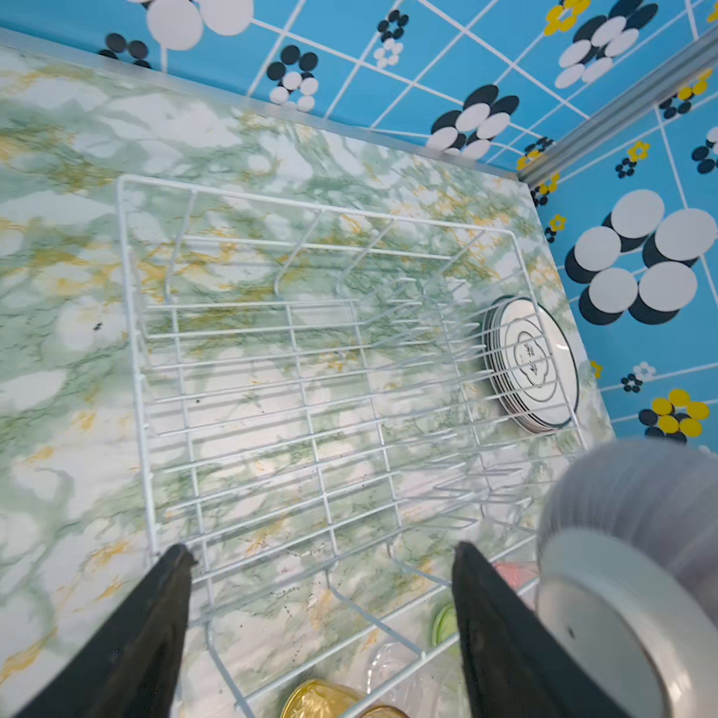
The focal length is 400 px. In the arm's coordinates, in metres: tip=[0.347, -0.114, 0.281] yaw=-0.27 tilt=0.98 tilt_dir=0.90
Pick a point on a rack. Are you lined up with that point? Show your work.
Rack: pixel (332, 447)
Going straight down, the gripper lands at: (139, 534)
Gap right in the picture ≈ 0.175 m
Gap up in the picture ≈ 0.071 m
Picture right, in the arm's axes = (cos(yaw), sin(yaw)) = (cos(-0.27), sin(-0.27)) = (0.964, -0.267)
Picture up, in the arm's axes = (-sin(yaw), cos(yaw)) = (0.267, 0.964)
Move = gap right × picture right + gap up × picture up = 0.175 × (0.964, -0.267) + 0.071 × (0.267, 0.964) = (0.188, 0.022) m
Goal = tip + move = (0.347, -0.114) + (0.188, 0.022) = (0.535, -0.092) m
Distance to move = √(0.188² + 0.022²) = 0.189 m
Lined up (within 0.02 m)? 0.189 ≥ 0.02, so no
